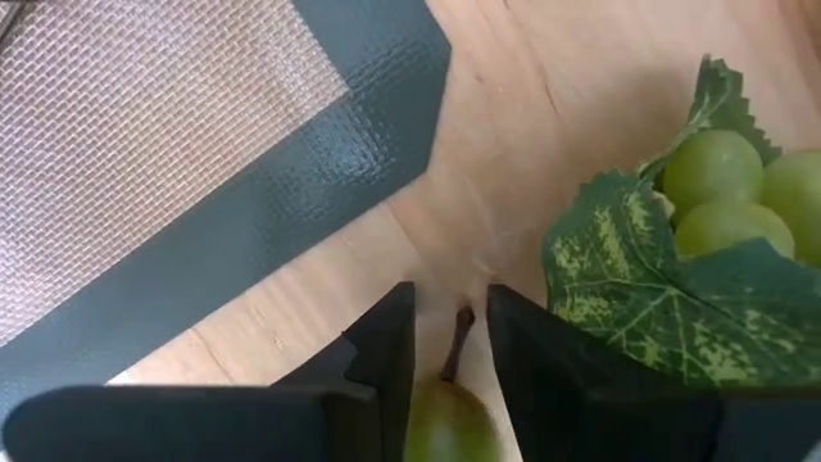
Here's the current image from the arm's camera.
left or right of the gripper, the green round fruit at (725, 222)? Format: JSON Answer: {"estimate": "right"}
